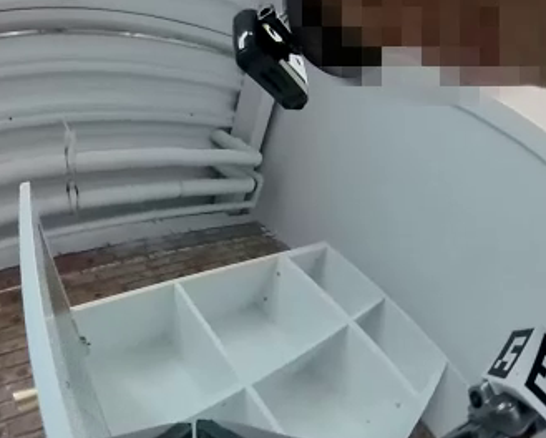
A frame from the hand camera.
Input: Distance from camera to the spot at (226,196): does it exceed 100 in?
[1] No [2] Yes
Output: [1] No
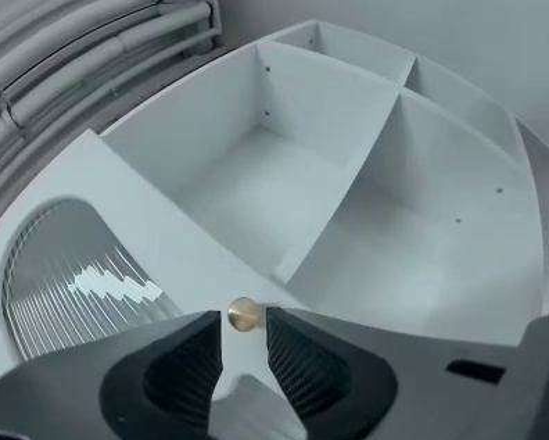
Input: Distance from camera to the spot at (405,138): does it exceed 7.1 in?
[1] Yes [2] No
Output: [1] Yes
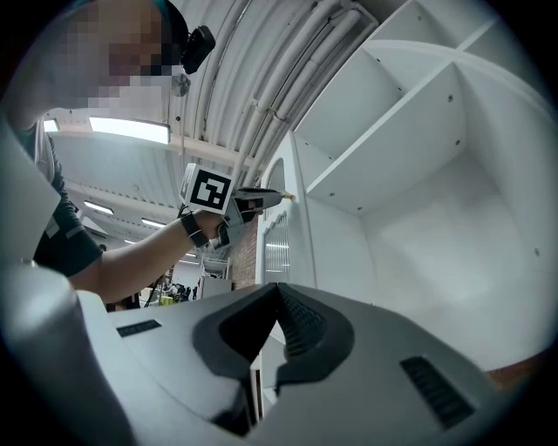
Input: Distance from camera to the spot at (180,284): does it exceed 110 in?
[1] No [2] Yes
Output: [2] Yes
